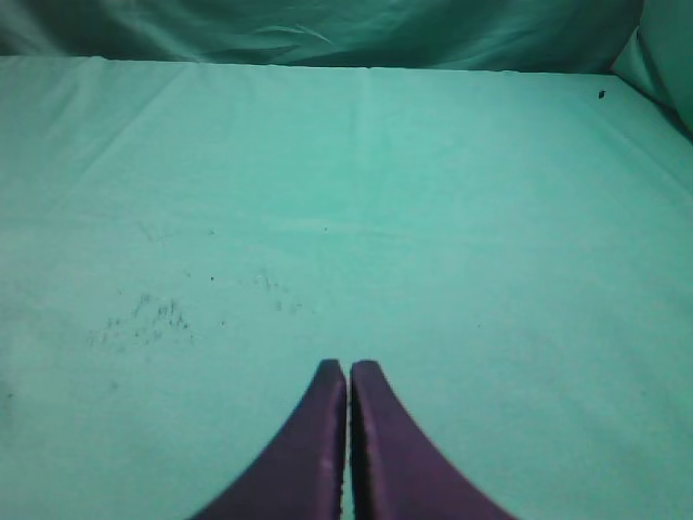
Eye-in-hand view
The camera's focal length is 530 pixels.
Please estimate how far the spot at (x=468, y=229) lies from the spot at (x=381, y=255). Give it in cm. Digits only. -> 7
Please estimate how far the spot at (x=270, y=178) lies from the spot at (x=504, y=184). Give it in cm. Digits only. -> 20
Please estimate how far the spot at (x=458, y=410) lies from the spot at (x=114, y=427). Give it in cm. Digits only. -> 17
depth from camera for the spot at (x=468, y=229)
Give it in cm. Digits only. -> 40
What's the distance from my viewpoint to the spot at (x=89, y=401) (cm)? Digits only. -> 28
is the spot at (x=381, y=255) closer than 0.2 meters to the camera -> no
